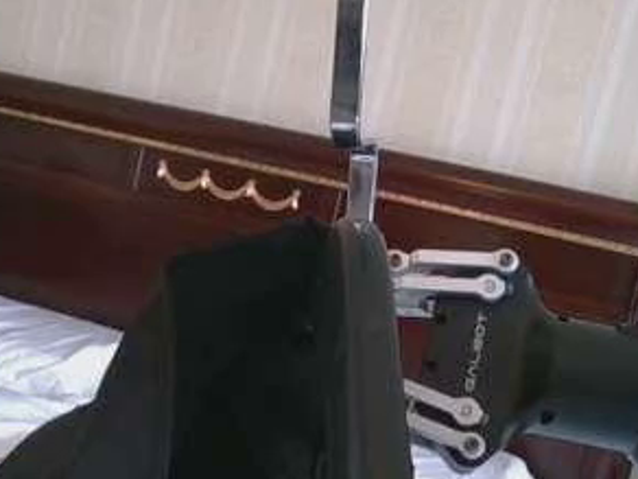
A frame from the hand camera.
What depth does the camera see point (173, 7) at? Round it. Answer: 7 feet from the camera.
Tell me if point (81, 263) is nearer to the camera than 10 feet. Return a boolean. Answer: true
Which is closer: point (532, 9), point (51, 263)? Answer: Point (532, 9) is closer to the camera.
